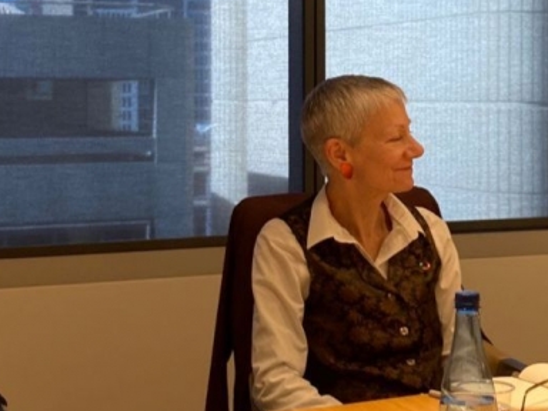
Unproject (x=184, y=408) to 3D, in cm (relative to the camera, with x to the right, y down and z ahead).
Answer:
(-30, 69, 405)

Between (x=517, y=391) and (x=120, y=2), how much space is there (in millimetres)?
2343

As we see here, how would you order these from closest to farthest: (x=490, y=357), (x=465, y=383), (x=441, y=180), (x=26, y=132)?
(x=465, y=383) < (x=490, y=357) < (x=26, y=132) < (x=441, y=180)

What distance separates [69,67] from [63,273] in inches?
26.3

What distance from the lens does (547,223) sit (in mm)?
4699

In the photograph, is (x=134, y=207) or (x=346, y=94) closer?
(x=346, y=94)

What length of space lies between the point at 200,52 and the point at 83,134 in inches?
19.6

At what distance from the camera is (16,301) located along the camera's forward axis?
378cm

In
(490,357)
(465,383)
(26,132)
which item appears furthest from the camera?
(26,132)

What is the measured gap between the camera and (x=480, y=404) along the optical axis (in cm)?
160

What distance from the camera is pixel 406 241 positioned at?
2.72m

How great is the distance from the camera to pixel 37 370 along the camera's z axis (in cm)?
381

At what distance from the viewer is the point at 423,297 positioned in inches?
106

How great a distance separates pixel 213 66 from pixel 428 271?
1647mm

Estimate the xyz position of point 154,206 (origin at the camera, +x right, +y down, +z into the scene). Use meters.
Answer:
(-0.40, 0.00, 4.07)

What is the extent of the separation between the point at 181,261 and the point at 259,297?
1.48 metres

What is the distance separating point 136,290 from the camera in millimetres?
3943

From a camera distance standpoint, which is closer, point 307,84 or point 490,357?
point 490,357

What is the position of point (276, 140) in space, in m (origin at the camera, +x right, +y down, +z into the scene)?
(0.01, -0.23, 4.26)

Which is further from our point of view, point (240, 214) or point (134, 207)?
point (134, 207)

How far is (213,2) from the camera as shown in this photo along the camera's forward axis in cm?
411

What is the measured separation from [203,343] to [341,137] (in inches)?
59.3

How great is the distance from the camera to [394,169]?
2.69 metres
